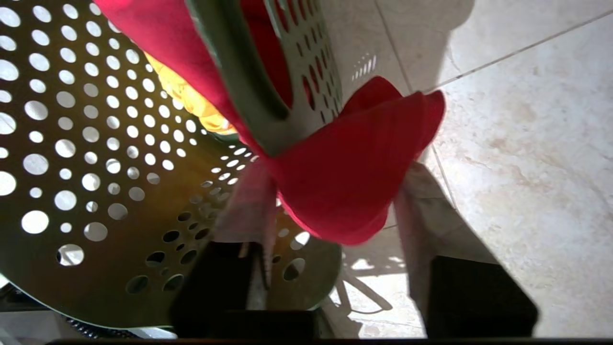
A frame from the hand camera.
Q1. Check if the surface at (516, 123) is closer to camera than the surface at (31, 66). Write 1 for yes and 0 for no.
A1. 0

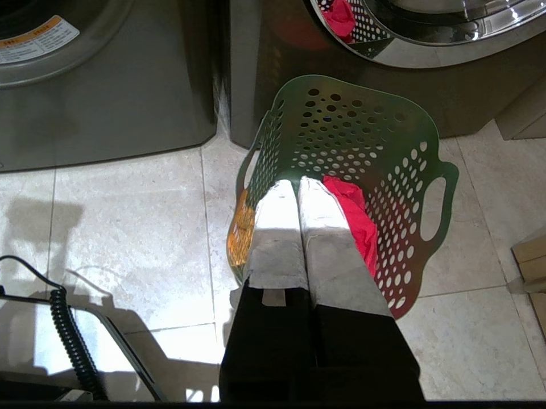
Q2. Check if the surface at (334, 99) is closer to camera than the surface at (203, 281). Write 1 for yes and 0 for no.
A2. 1

